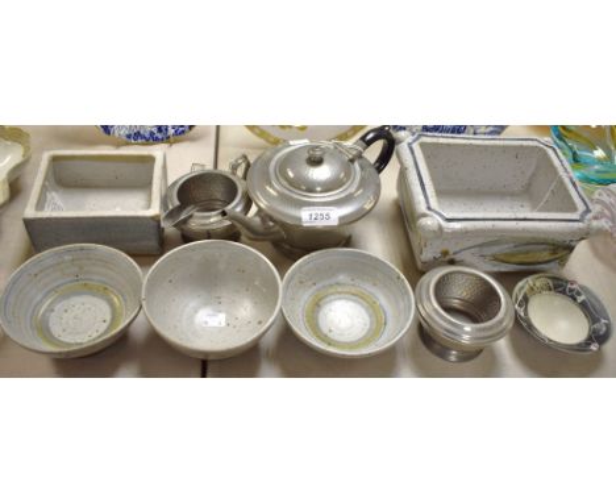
i need the depth for the blue and white plate located at (145, 132)
Answer: 1.105 meters
